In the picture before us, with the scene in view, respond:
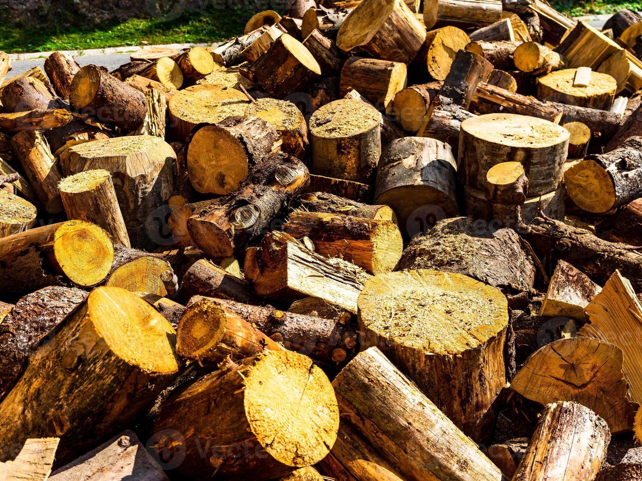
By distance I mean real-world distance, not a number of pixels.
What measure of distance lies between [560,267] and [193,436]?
2.48 metres

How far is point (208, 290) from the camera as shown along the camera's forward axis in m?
3.66

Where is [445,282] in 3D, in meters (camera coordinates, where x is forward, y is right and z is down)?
(3.15, 0.70, 0.23)

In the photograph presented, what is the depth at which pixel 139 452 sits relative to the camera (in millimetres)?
2413

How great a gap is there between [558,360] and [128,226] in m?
3.22

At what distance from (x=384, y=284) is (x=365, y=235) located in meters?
0.79

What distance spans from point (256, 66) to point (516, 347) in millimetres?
3860

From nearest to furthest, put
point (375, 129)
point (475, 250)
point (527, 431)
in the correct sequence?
1. point (527, 431)
2. point (475, 250)
3. point (375, 129)

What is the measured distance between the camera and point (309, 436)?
2249 mm

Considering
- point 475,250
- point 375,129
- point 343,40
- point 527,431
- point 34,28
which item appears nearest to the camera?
point 527,431

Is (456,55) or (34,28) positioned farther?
(34,28)

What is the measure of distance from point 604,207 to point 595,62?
338 cm

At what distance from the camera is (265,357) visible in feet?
7.63

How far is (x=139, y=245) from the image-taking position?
14.8ft

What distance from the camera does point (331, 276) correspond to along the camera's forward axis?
3.65 metres

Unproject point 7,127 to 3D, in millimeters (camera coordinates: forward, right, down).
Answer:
(4982, -2731, -983)

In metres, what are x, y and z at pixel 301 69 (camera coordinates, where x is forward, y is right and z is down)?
(5.65, -0.19, -1.70)

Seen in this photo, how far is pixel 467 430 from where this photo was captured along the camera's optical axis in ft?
9.49

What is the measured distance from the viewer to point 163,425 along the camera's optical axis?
2535mm

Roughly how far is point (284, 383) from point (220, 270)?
1.59m

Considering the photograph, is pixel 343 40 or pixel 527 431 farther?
pixel 343 40

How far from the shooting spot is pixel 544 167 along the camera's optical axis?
165 inches

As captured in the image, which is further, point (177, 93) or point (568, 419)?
point (177, 93)
